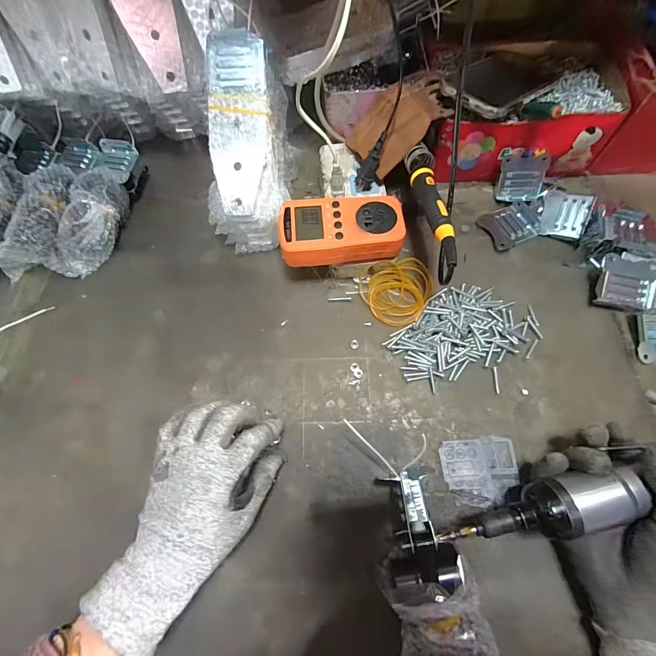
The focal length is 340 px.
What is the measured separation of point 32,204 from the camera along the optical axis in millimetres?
391

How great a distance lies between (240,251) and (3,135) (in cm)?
29.4

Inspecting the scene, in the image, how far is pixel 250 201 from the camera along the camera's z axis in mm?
356

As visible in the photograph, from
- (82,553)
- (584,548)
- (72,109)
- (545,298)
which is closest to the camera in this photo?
(584,548)

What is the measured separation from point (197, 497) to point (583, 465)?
285 millimetres

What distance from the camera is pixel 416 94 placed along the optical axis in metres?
0.382

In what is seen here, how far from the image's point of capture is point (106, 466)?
1.085ft

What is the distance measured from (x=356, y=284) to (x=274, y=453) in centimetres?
20.2

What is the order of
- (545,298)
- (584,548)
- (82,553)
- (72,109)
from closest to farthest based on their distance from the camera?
(584,548) → (82,553) → (545,298) → (72,109)

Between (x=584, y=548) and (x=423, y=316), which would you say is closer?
(x=584, y=548)

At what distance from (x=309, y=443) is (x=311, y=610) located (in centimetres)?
13.0

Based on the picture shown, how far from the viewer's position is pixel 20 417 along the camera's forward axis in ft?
1.142

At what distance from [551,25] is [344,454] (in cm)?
66.3

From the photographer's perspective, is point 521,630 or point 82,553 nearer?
point 521,630

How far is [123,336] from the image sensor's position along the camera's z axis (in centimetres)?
38.1

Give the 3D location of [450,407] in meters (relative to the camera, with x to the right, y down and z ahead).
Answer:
(0.121, 0.079, 0.338)

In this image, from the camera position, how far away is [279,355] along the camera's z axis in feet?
1.204

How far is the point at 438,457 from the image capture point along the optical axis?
320 mm

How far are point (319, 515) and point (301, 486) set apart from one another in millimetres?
29

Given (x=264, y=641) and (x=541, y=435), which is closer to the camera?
(x=264, y=641)

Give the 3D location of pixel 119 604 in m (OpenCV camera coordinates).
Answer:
(-0.140, 0.186, 0.228)

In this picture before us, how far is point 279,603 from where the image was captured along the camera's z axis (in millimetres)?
280

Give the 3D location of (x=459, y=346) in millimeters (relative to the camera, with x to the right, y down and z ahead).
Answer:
(139, 20, 358)
